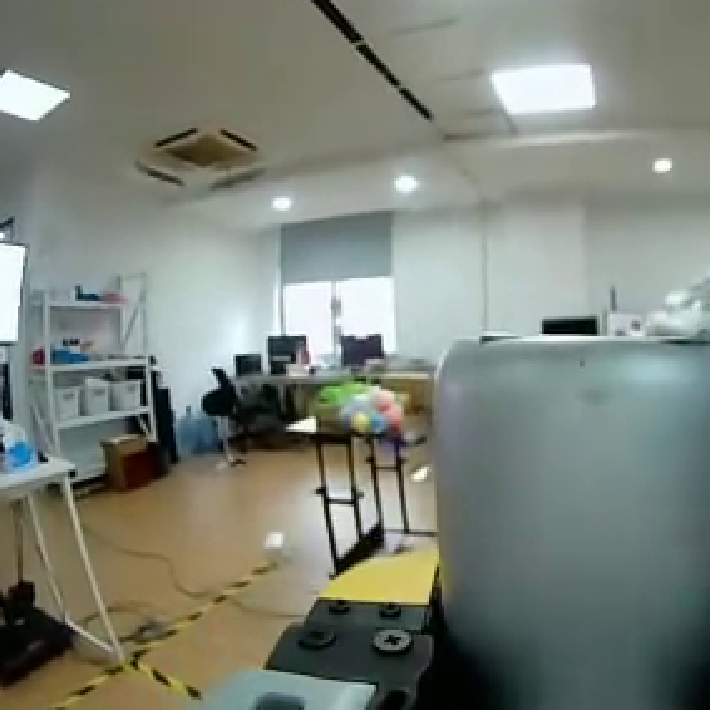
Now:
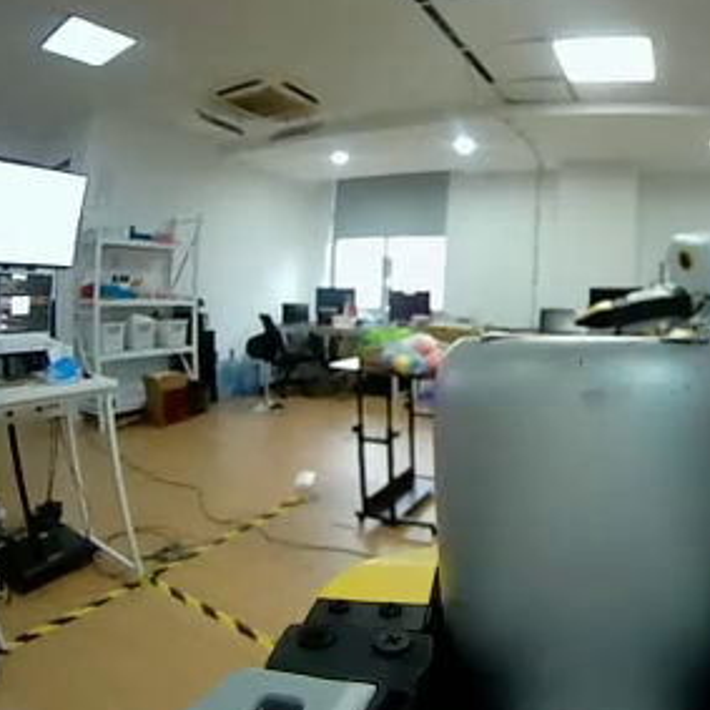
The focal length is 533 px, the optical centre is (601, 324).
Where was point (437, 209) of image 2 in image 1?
[383, 250]
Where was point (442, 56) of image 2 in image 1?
[379, 95]
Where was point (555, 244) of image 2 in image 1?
[504, 277]
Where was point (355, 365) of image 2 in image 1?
[312, 426]
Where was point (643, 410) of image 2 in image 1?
moved
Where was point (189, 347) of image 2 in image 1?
[145, 408]
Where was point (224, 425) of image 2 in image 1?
[187, 486]
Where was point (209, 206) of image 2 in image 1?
[154, 261]
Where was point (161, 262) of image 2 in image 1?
[110, 321]
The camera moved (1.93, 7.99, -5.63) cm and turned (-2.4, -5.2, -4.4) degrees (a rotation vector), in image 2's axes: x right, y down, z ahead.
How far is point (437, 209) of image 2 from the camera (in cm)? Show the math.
Match in image 1: (383, 250)
Lens distortion: too large to triangulate
Depth by eye ≈ 516.7 cm
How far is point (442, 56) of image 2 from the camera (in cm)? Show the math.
Match in image 1: (379, 95)
Lens distortion: too large to triangulate
Depth by eye ≈ 307.2 cm
